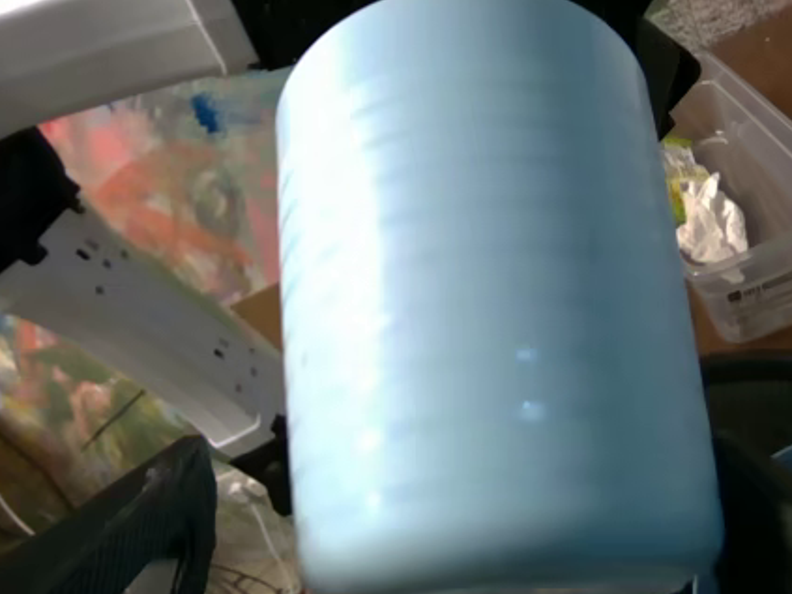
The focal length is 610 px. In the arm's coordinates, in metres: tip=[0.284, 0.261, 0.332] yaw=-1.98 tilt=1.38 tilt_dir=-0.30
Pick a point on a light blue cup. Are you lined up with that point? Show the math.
Light blue cup: pixel (504, 469)
Spot straight below the gripper: (463, 486)
Gap right in the picture: about 0.017 m
Gap up in the picture: about -0.014 m, after correcting for the viewing angle (in raw pixels, the point is above the landing spot)
Picture right, in the arm's axes = (cos(yaw), sin(yaw)) = (cos(-1.98), sin(-1.98)) = (-0.398, -0.917)
Picture up, in the arm's axes = (-sin(yaw), cos(yaw)) = (0.917, -0.398)
Move = gap right * picture right + gap up * picture up = 0.017 * (-0.398, -0.917) + (-0.014) * (0.917, -0.398) = (-0.020, -0.010) m
Goal = tip + move = (0.284, 0.261) + (-0.020, -0.010) = (0.264, 0.251) m
Length of the move = sqrt((-0.020)^2 + (-0.010)^2) = 0.022 m
Lined up (within 0.02 m)? 0.022 >= 0.02, so no
